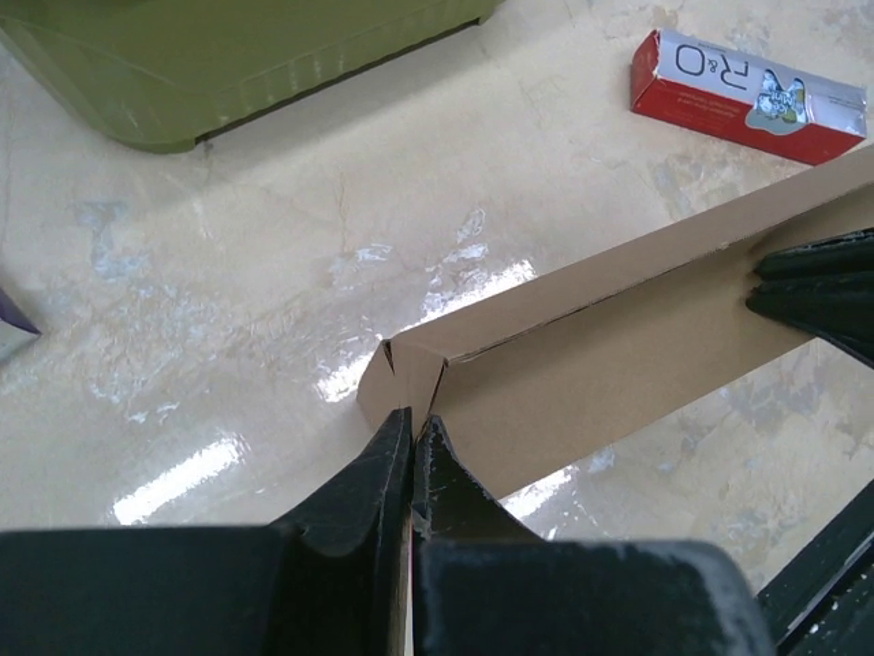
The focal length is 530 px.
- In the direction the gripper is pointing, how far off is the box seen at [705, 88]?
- About 32.0 cm.
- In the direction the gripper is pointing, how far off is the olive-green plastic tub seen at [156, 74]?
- About 19.4 cm.
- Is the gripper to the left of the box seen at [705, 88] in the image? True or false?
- True.
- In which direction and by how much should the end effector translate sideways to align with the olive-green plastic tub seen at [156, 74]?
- Left 13.6 cm.
